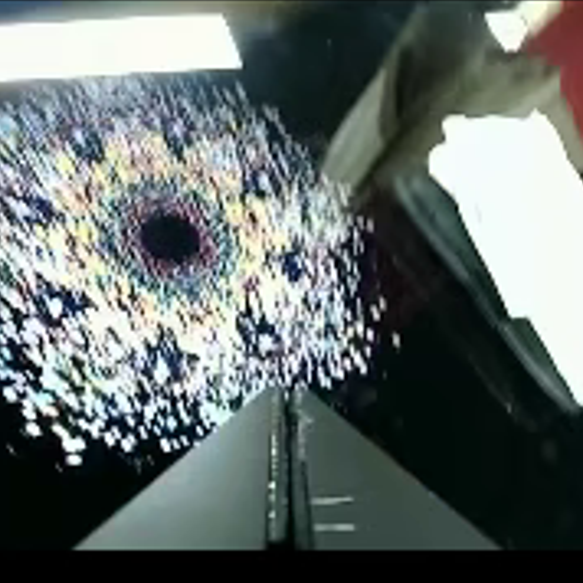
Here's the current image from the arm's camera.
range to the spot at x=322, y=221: 791 mm
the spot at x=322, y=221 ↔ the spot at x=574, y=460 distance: 334 mm
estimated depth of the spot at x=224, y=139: 789 mm
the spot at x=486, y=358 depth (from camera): 790 mm
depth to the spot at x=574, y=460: 769 mm
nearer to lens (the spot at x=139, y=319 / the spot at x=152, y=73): the spot at x=139, y=319
